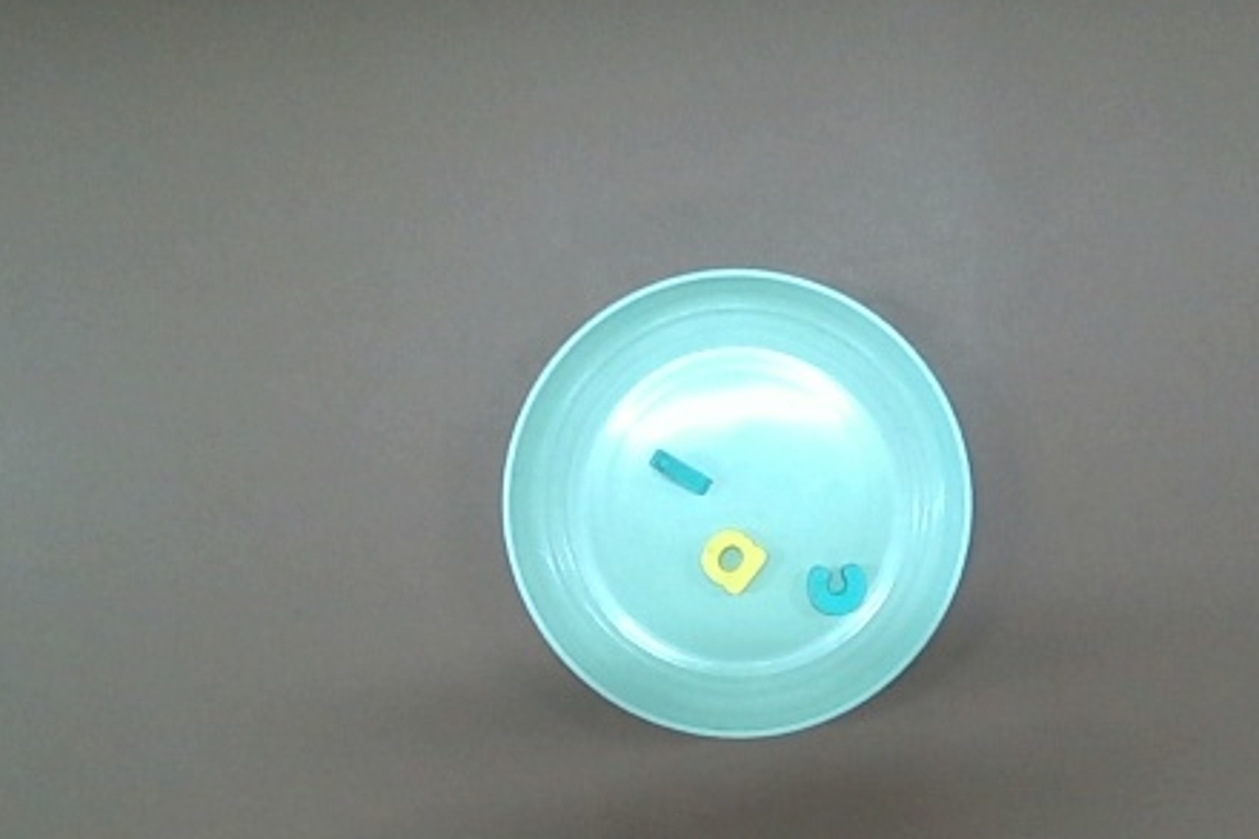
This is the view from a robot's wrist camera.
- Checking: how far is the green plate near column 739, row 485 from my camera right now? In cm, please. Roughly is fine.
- 49 cm.
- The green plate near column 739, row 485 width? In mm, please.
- 195 mm.
